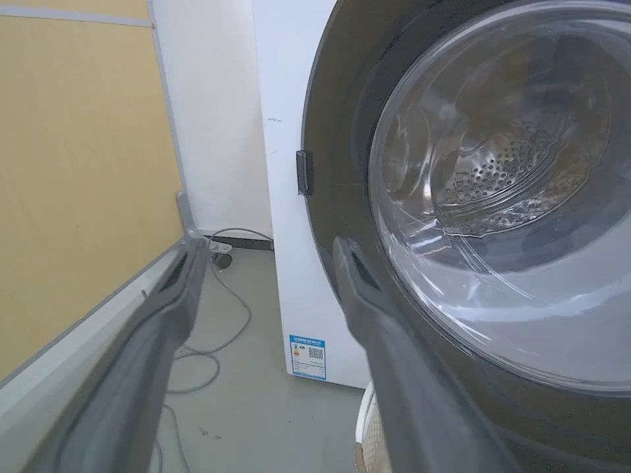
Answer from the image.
By my estimate, the point at (83, 169) is 28.6 in from the camera.
The point at (73, 310) appears at a camera distance of 29.6 in.
Between the point at (311, 157) and the point at (35, 77), the nearer to the camera turns out to be the point at (311, 157).
The vector from the point at (35, 77) to the point at (131, 268) has a length of 21.9 in.
The distance from the camera to the point at (125, 226) is 35.0 in.
The depth at the point at (266, 274) is 42.3 in.
The point at (73, 310) lies at a distance from the point at (83, 169) of about 14.1 in.
From the point at (125, 226) to the point at (266, 274) it is 18.1 in.
